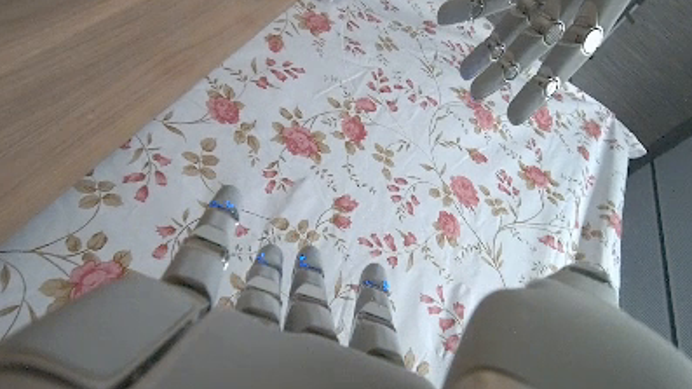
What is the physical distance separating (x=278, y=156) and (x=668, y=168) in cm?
221.0

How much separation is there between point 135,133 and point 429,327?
461 millimetres

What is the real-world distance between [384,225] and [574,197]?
0.493 meters

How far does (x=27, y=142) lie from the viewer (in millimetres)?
332

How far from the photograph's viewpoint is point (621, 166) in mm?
974

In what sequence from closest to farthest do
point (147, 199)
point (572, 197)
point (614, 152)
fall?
point (147, 199) → point (572, 197) → point (614, 152)

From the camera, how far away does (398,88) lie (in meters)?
0.790

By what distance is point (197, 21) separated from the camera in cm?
49.3

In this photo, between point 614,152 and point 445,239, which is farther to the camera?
point 614,152

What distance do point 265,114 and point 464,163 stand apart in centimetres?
38.8

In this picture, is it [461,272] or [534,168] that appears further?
[534,168]

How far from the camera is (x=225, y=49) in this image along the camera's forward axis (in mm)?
610

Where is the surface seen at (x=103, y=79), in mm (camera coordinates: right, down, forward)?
(-239, -102, 386)

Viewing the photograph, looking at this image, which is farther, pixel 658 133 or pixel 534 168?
pixel 658 133

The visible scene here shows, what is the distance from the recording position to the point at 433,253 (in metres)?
0.612

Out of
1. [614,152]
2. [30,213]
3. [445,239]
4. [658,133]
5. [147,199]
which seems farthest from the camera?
[658,133]

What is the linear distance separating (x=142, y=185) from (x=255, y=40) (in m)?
0.327

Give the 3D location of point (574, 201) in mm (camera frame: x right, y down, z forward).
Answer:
(479, 19, 840)

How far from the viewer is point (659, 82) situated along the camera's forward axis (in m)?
2.099

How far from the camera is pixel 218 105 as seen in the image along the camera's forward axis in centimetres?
57.4

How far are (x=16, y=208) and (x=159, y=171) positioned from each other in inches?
6.04

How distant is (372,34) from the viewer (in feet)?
2.777

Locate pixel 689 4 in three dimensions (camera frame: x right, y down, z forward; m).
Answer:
(1.525, -0.765, 1.902)
